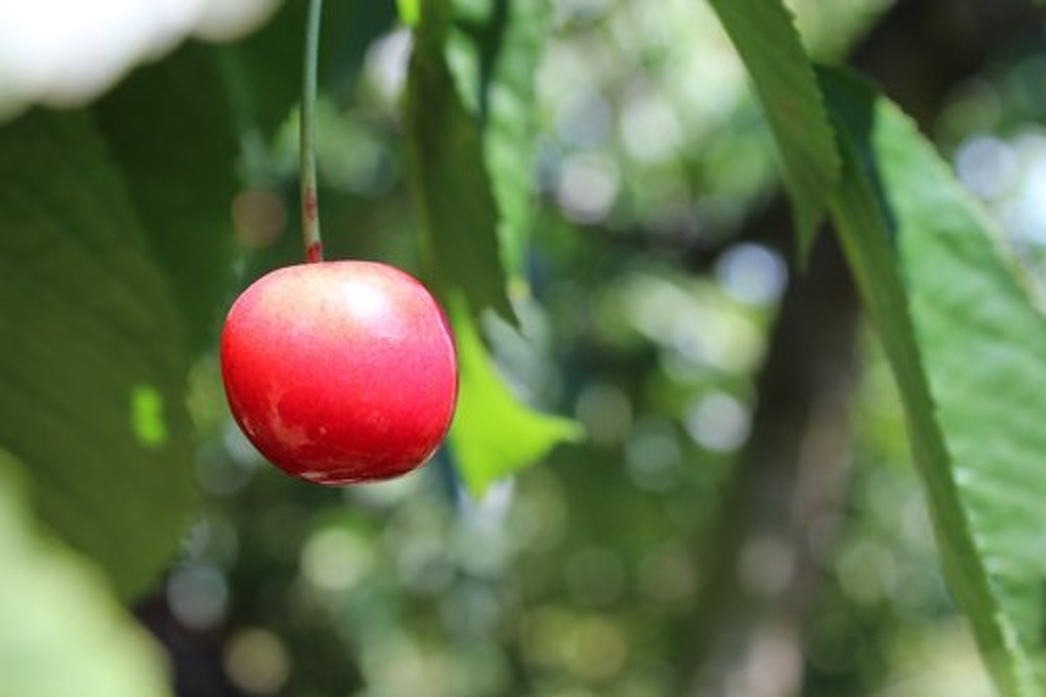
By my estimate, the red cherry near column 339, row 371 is 22.5cm from the camera.
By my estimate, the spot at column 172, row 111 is 30.2cm from the camera.
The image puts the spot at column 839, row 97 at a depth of 26.7cm.
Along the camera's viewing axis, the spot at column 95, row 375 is 28.4cm out.
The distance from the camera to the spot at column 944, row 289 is 26.1cm.
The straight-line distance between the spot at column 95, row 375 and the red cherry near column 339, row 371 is 6.8cm.
